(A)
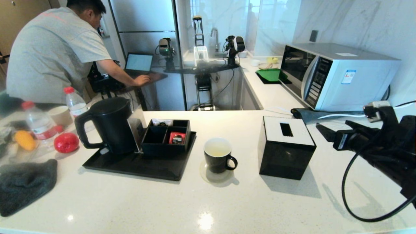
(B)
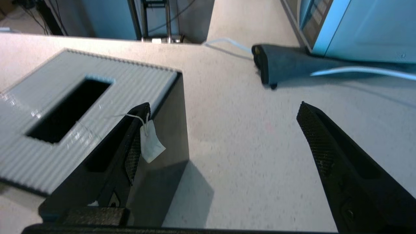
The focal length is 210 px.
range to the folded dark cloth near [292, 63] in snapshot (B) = 0.399 m
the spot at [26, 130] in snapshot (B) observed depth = 0.149 m
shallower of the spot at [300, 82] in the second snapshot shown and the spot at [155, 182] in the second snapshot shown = The spot at [155, 182] in the second snapshot shown
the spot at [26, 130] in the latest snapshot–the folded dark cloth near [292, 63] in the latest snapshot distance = 0.400 m
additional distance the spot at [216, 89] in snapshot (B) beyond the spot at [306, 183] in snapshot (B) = 0.122 m
